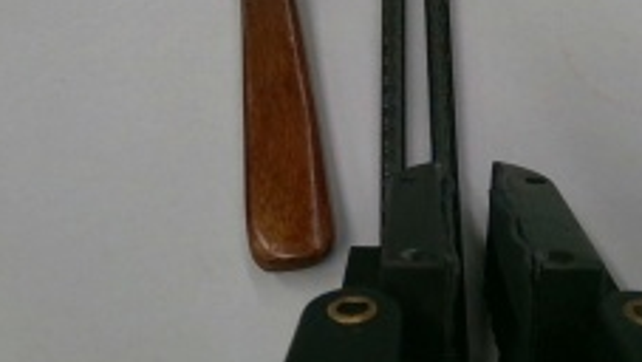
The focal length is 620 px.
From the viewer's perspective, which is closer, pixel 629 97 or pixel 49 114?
pixel 629 97

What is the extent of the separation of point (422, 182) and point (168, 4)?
0.09m

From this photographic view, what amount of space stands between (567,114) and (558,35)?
0.02 meters

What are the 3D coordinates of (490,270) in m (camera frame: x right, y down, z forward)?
(0.024, 0.012, 0.084)

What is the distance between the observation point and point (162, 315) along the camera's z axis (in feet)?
0.39

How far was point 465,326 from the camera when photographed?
0.09 metres

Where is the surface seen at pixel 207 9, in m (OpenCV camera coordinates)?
(-0.025, -0.040, 0.145)

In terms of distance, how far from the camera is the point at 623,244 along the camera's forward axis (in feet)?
0.34

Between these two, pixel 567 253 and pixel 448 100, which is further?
pixel 448 100

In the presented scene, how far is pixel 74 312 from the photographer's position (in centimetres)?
12.2

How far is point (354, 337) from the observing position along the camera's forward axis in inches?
2.38

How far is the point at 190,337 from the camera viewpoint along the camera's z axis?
0.377ft

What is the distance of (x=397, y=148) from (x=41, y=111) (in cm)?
7.9

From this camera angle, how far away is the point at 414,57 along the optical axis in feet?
0.42

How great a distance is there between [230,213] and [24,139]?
0.168 ft

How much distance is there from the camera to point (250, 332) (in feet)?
0.37

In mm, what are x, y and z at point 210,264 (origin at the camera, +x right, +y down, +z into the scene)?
(-20, 16, 120)

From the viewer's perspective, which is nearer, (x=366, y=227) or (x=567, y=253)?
(x=567, y=253)

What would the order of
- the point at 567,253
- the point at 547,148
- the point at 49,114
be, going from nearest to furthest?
the point at 567,253 < the point at 547,148 < the point at 49,114

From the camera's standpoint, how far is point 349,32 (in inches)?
5.32

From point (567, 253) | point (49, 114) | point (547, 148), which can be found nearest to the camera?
point (567, 253)

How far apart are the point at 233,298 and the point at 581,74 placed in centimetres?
8.1

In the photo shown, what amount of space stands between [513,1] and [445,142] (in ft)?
0.13
